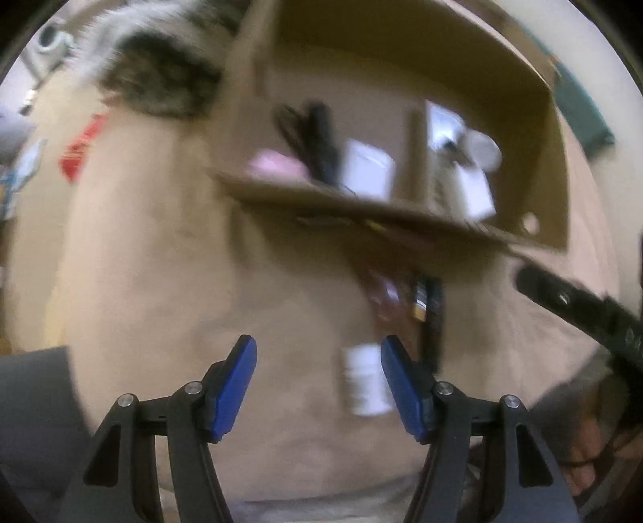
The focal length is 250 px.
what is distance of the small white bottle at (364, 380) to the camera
16.5cm
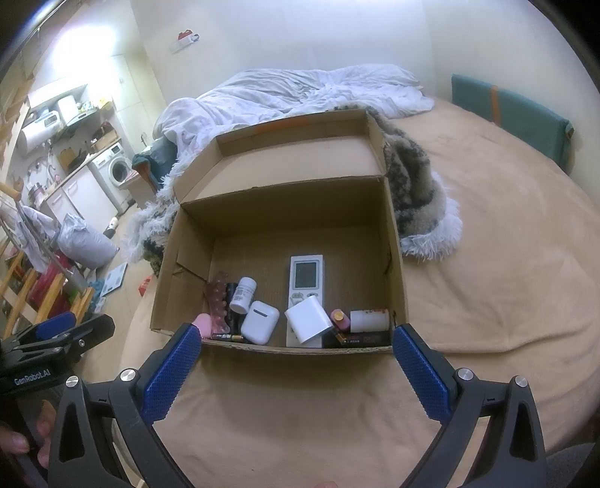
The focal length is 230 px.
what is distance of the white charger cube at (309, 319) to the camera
24.6cm
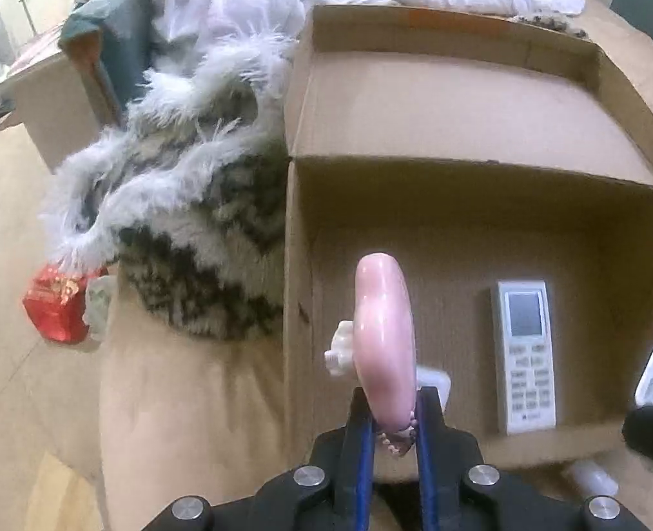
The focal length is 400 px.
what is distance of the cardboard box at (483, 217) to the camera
30.3cm
